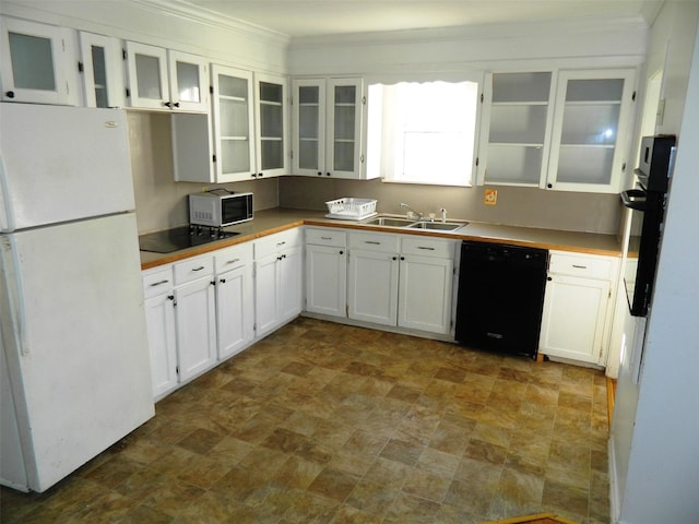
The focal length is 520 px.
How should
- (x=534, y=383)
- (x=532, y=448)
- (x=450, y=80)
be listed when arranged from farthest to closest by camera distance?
(x=450, y=80) → (x=534, y=383) → (x=532, y=448)

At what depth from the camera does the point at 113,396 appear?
2.62m

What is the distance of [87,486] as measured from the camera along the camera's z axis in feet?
7.97

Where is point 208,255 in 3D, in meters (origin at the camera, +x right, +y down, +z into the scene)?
(-0.91, -0.04, 3.37)

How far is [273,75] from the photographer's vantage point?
4.42 meters

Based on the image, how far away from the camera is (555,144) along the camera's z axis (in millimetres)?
3848

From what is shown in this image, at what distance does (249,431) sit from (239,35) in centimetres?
289

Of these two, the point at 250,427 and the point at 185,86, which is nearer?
the point at 250,427

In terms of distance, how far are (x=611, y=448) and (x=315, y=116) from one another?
337 centimetres

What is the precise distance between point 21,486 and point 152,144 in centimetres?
228

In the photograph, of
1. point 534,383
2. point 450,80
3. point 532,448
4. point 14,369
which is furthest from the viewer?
point 450,80

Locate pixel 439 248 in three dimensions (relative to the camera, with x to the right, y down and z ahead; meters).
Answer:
(0.69, -0.10, 3.99)

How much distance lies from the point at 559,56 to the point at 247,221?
2634 millimetres

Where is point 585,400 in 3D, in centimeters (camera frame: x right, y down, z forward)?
(148, 87, 329)

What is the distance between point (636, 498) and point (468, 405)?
1.18 meters

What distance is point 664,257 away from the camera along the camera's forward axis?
6.26 ft

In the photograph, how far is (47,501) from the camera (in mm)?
2318

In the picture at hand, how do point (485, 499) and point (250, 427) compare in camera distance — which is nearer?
point (485, 499)

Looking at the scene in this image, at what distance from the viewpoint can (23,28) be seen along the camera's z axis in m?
2.47

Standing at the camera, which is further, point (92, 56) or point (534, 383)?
point (534, 383)

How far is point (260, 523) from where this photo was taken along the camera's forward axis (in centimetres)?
222

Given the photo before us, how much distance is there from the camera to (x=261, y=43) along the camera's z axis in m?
4.25

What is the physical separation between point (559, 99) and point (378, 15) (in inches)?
56.2
